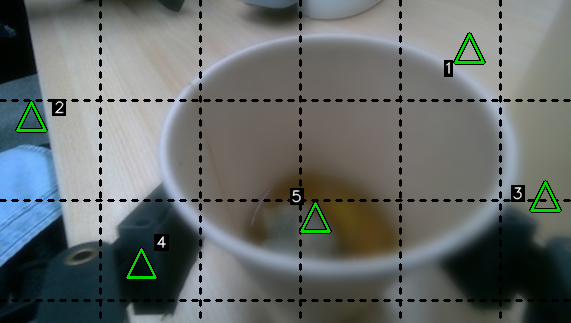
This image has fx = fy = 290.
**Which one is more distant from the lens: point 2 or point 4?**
Point 2

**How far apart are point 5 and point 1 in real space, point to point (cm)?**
Roughly 21.7 centimetres

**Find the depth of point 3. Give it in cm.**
Roughly 12.1 centimetres

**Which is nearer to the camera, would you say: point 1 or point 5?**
Point 5

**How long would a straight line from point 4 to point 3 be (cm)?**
Roughly 15.1 centimetres

